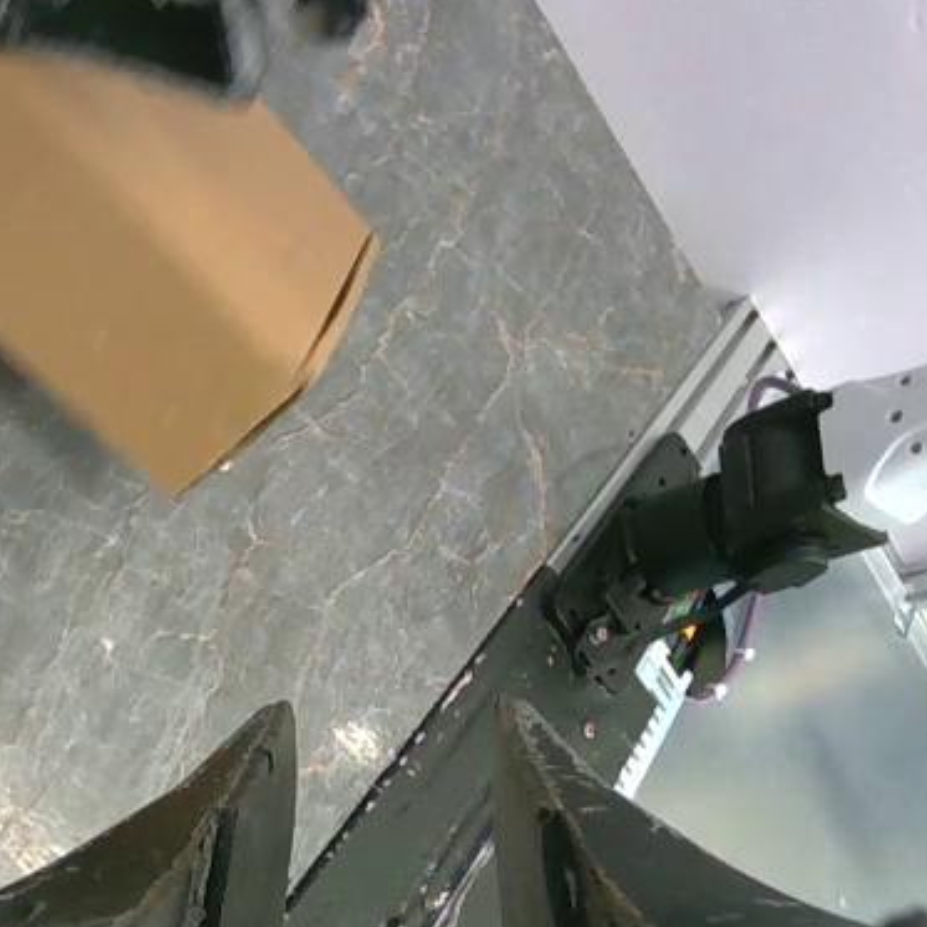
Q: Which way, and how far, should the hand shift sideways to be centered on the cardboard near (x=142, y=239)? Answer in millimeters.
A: 72 millimeters left
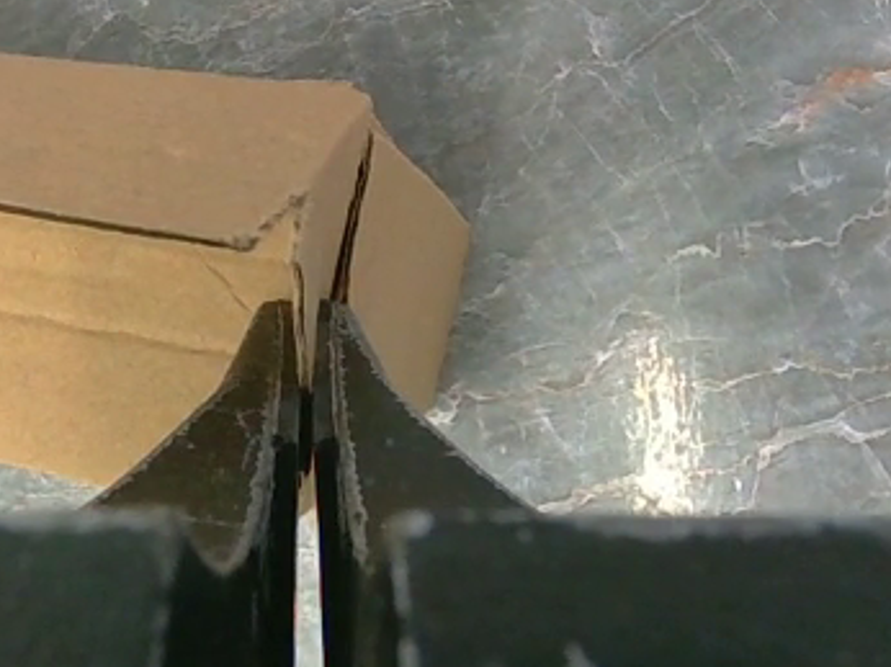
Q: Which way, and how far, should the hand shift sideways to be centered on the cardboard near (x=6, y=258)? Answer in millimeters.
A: 48 millimeters left
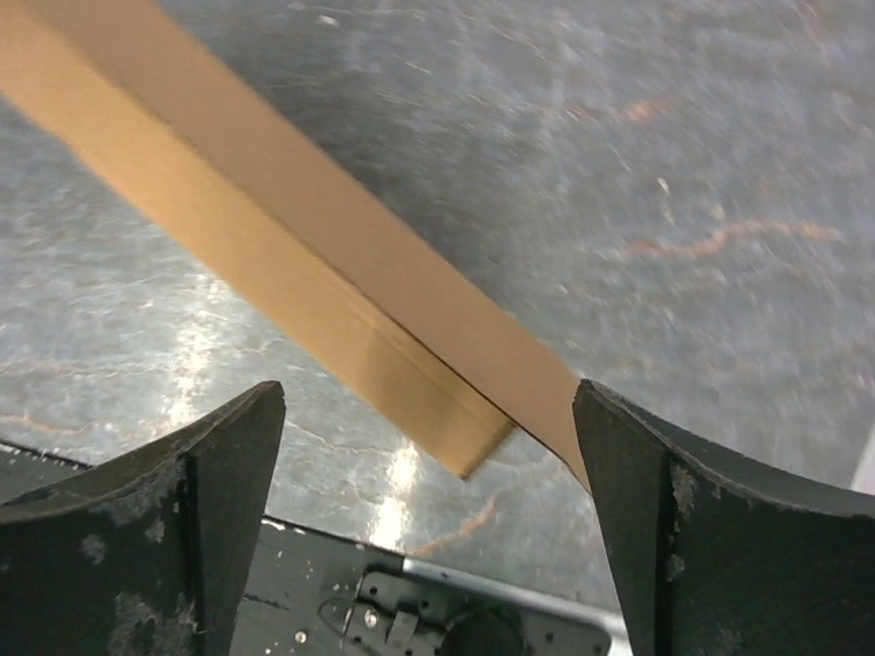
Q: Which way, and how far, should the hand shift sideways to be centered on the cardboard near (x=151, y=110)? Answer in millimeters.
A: 95 millimeters left
